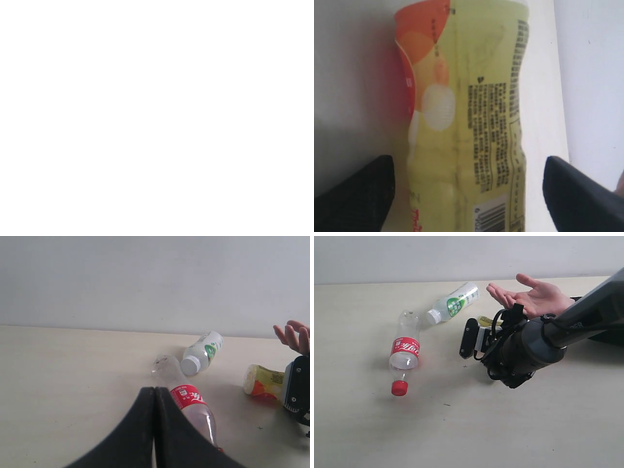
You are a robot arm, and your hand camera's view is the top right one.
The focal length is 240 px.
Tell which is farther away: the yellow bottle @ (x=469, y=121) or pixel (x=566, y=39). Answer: Of the pair the yellow bottle @ (x=469, y=121) and pixel (x=566, y=39), the one farther out is pixel (x=566, y=39).
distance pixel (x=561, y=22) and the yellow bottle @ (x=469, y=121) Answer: The segment joining pixel (x=561, y=22) and the yellow bottle @ (x=469, y=121) has a length of 336 millimetres.
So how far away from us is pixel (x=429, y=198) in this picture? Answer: The depth at pixel (x=429, y=198) is 106 millimetres.
